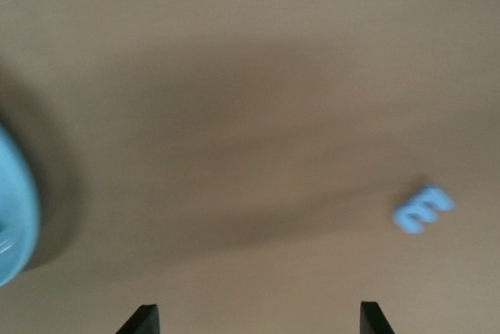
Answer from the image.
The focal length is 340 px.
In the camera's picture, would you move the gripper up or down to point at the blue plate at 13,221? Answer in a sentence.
In the gripper's camera frame, the direction toward the blue plate at 13,221 is up.
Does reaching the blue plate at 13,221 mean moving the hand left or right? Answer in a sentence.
To center on the blue plate at 13,221, the arm must translate left.
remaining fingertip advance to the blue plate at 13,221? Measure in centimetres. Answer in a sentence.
The blue plate at 13,221 lies ahead of the gripper tips, along the gripper axis, by 8.0 centimeters.
